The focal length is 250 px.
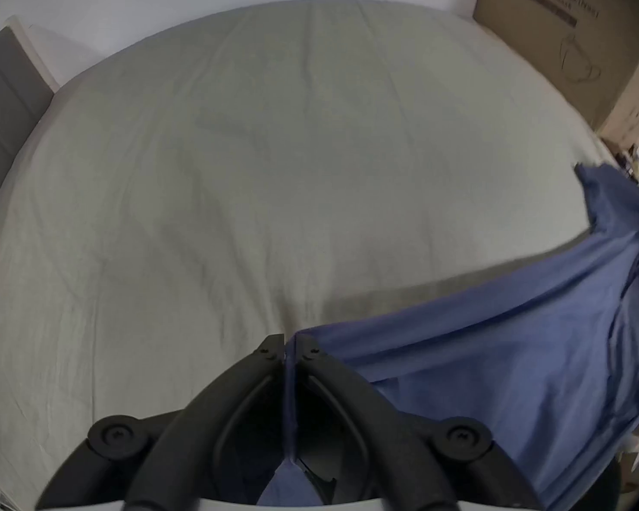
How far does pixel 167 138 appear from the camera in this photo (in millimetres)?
204

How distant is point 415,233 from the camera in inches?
6.82

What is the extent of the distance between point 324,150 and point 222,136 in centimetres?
10.0

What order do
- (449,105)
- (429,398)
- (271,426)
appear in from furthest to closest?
1. (449,105)
2. (429,398)
3. (271,426)

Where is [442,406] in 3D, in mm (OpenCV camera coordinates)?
(75, 91, 119)

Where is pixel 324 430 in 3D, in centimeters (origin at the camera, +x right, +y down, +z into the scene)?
(0.3, 6.2, 7.3)

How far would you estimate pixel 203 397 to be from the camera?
0.06m

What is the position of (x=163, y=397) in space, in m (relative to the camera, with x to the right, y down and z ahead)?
(-0.103, 0.102, 0.128)

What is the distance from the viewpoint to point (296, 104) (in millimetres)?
219

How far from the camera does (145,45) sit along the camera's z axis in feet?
1.12

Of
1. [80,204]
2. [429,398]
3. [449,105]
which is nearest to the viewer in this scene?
[429,398]

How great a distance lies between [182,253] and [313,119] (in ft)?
0.56

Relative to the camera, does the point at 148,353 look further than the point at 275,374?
Yes

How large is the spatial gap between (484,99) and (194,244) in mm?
393

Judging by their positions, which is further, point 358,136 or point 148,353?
point 358,136

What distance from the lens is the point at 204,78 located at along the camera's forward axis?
245 mm

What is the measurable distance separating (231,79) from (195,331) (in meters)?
0.29

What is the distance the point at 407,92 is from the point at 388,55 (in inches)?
4.16

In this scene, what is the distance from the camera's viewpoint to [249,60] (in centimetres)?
25.8

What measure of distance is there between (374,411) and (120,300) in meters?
0.19

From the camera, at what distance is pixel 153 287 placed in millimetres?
153

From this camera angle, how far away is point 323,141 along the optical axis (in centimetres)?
20.0
